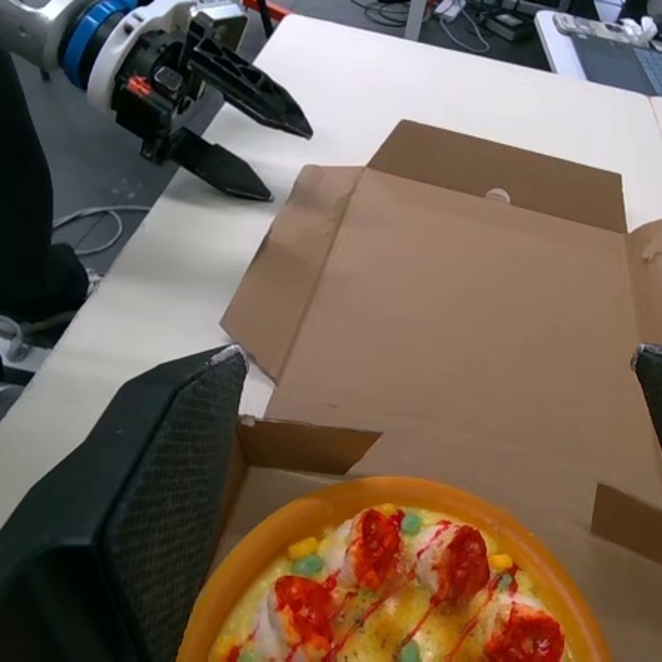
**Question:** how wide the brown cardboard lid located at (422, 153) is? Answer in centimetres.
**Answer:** 3.5 centimetres

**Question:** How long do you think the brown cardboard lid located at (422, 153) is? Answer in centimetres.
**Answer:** 18.0 centimetres

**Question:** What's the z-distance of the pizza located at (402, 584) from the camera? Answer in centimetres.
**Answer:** 21.5 centimetres

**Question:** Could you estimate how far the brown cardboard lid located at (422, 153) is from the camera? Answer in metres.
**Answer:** 0.426 metres

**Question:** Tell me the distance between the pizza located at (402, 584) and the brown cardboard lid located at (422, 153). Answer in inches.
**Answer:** 11.8 inches

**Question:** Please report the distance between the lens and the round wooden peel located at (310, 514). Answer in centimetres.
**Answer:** 23.1 centimetres

